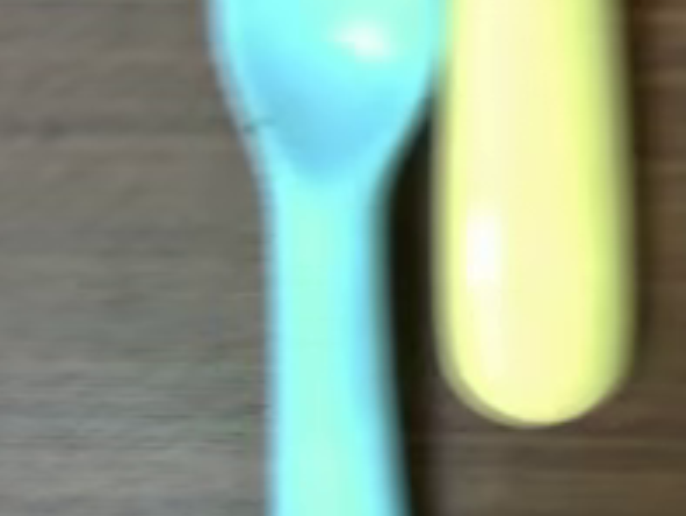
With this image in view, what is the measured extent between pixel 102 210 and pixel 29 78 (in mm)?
18

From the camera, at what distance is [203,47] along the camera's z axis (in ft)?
0.449

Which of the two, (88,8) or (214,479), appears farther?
(214,479)

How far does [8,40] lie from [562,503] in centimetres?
8.9

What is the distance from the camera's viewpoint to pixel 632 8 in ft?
0.405

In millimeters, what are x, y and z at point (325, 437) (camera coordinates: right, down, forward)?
(-2, 23, 149)

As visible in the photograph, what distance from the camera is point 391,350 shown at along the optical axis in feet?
0.477

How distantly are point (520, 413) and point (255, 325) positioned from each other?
35mm

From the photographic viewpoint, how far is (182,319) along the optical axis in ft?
0.501

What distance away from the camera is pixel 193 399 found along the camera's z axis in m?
0.158

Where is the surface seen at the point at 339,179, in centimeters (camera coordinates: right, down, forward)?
(0.0, -0.9, 13.4)

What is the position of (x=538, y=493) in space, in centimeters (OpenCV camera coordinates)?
(2.6, 3.2, 15.2)

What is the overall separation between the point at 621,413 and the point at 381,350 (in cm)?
3.2

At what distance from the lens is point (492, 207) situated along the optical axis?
0.131m

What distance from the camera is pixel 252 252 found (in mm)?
146

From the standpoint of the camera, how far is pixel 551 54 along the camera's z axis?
0.397ft

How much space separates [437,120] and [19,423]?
2.82 inches

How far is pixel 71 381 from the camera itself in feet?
0.526

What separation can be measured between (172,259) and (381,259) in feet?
0.089
